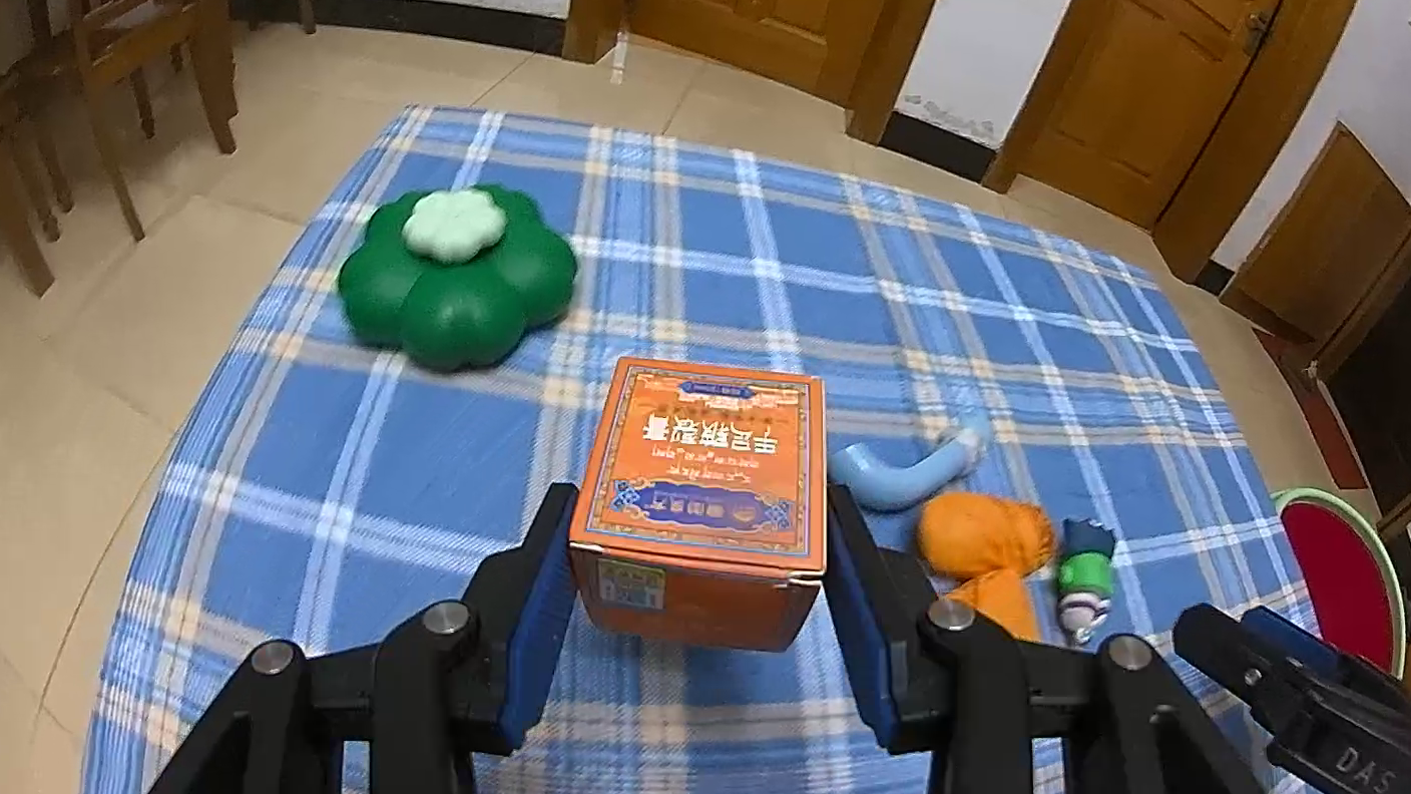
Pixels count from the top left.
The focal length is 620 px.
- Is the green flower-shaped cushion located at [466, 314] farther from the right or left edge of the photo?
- right
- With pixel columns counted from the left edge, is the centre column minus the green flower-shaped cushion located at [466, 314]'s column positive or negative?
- positive
